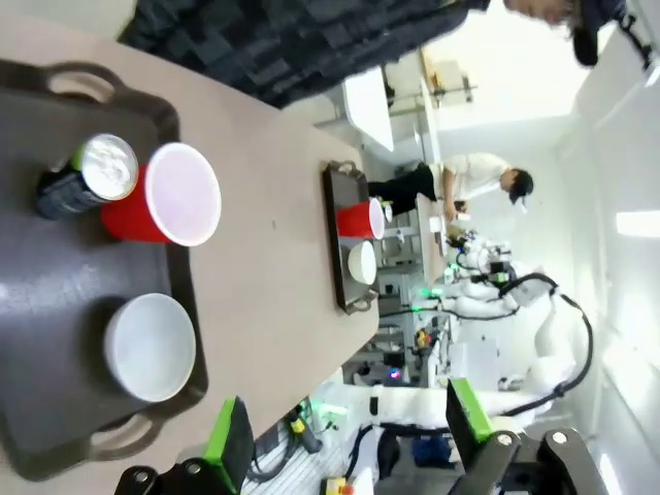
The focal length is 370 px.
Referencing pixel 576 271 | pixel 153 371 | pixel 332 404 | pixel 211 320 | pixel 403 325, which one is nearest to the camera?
pixel 153 371

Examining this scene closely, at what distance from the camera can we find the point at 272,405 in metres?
0.65

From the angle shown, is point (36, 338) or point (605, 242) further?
point (605, 242)

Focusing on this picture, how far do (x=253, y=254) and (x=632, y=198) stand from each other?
12.417 ft

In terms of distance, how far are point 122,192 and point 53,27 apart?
0.808ft

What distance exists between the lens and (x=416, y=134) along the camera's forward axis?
3.86 m

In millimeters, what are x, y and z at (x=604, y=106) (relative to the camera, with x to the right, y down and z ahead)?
(3015, -1588, 2949)

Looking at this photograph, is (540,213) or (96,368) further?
(540,213)

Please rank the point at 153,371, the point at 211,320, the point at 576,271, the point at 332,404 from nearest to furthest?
the point at 153,371 < the point at 211,320 < the point at 332,404 < the point at 576,271

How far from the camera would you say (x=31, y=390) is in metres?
0.27

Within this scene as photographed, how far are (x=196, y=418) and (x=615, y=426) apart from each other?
4.30m

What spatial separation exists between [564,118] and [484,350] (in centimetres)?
292.3

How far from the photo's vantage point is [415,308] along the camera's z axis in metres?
2.87

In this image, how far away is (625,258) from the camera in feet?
9.47

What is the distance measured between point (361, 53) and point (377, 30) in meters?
0.06

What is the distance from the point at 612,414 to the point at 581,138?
10.455ft

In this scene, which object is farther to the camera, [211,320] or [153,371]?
[211,320]

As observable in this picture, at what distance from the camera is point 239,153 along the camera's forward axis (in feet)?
2.02

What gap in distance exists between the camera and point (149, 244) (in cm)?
42.7

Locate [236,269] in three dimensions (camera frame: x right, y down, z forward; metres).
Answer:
(-0.138, 0.023, 0.594)

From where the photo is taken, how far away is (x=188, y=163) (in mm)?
341

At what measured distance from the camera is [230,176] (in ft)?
1.94

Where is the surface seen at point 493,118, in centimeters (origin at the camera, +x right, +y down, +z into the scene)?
(203.0, -163.0, 391.7)
